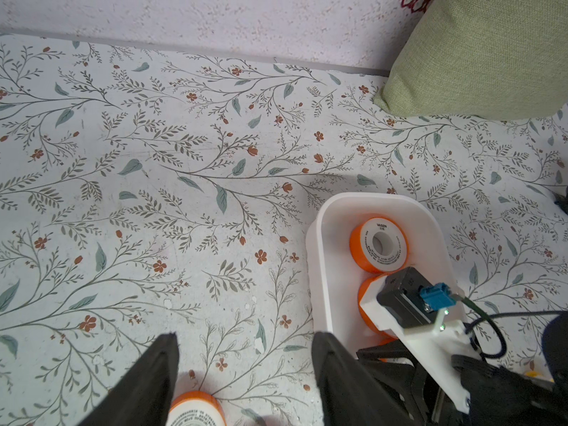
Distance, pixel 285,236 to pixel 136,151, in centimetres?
23.0cm
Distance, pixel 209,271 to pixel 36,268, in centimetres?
19.0cm
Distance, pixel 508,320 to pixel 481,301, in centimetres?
4.3cm
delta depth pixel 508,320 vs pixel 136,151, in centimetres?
7.9cm
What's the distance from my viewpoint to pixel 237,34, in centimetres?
39.8cm
